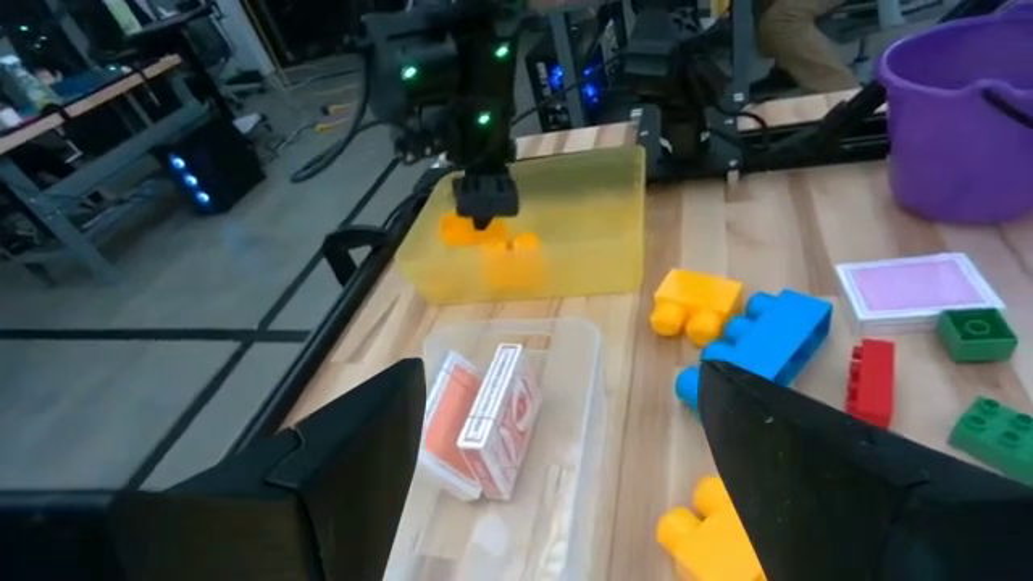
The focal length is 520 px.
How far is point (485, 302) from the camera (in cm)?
55.7
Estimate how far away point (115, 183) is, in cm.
342.3
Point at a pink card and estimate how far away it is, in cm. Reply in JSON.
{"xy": [901, 289], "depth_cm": 40.1}
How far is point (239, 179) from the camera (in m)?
3.542
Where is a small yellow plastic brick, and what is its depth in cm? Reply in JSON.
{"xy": [698, 299], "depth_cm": 43.6}
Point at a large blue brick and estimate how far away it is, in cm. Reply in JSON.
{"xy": [772, 338], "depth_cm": 38.6}
